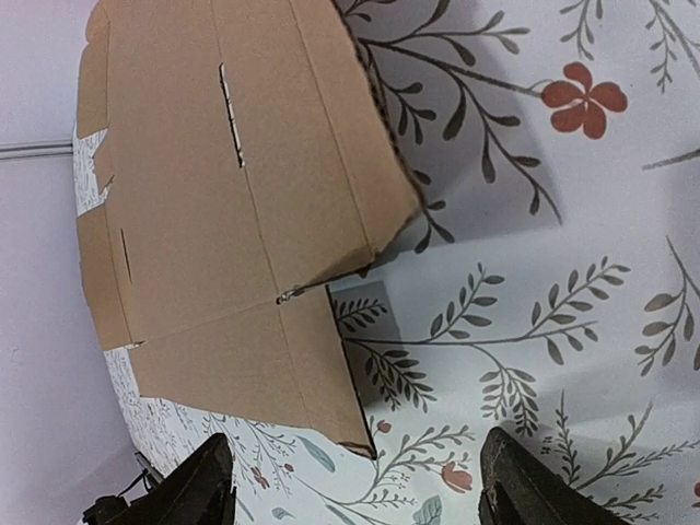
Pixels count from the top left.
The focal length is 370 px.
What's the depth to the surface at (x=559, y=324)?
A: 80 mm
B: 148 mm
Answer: A
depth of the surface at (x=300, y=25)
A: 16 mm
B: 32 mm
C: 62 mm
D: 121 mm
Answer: D
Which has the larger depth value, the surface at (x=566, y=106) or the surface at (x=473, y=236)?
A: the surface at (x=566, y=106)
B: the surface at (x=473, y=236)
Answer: B
